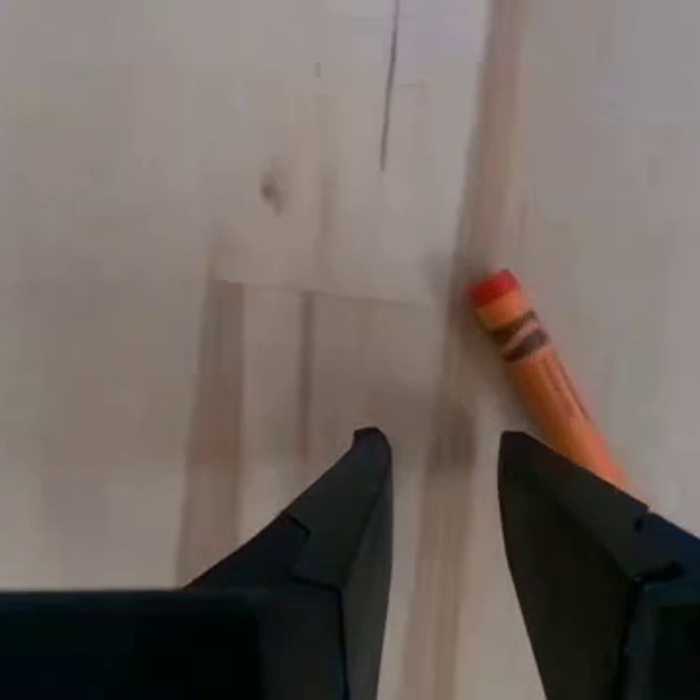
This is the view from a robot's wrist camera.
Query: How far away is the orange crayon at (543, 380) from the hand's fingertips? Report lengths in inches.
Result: 0.8 inches
